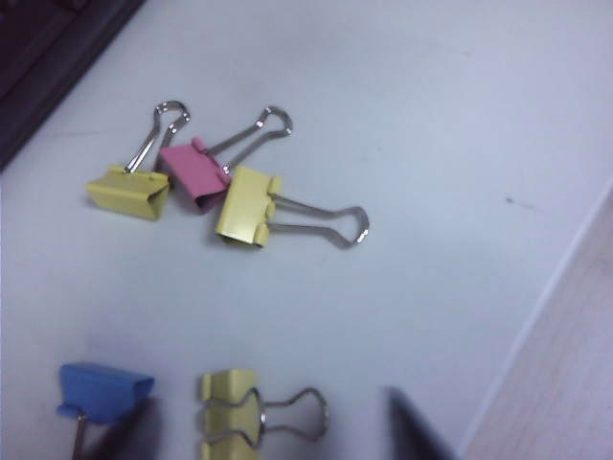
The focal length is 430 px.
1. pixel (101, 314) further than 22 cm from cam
no
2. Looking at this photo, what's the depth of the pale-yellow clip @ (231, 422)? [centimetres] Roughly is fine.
12
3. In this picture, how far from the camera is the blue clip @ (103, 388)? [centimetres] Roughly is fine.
13
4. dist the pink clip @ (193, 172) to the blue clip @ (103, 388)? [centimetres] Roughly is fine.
7
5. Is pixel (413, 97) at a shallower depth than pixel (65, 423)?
no
